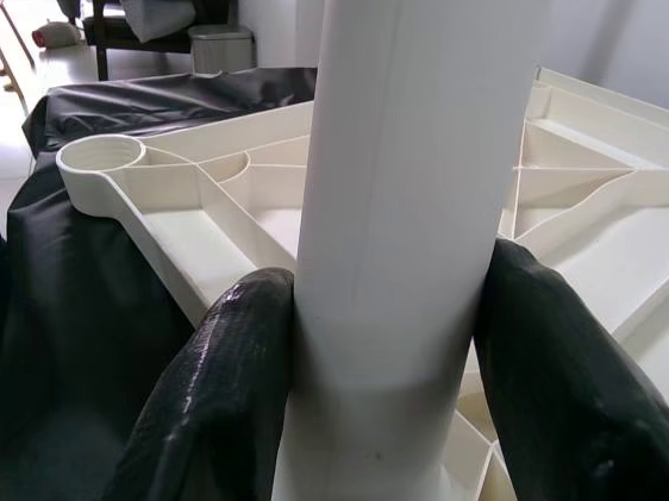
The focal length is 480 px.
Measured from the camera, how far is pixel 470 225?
0.072m

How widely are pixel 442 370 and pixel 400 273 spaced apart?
0.072 feet

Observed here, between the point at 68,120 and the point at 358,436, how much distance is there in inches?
19.75

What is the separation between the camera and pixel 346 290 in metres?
0.074

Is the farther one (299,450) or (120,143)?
(120,143)

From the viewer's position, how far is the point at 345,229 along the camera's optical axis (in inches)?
2.82

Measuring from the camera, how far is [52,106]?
1.621 feet

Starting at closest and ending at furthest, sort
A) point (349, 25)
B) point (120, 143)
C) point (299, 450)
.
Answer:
1. point (349, 25)
2. point (299, 450)
3. point (120, 143)

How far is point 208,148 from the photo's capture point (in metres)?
0.327

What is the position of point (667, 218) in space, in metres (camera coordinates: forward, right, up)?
(0.333, 0.236, 0.023)

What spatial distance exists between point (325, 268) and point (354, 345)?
0.013m

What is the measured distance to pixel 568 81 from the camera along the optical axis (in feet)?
1.575

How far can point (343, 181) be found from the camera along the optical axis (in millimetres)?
70

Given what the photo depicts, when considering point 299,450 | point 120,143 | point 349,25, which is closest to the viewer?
point 349,25

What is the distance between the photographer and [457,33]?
0.201 feet

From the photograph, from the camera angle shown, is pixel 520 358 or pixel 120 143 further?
pixel 120 143

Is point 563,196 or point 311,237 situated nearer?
point 311,237

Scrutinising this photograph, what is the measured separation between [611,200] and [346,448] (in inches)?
12.45

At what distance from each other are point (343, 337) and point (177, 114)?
0.470 m

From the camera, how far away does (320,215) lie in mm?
74

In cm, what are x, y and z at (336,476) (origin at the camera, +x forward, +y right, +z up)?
(8.9, 0.0, -4.1)

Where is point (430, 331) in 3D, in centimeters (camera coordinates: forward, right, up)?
(7.7, 1.5, -1.3)

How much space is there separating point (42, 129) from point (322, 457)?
55.2 cm
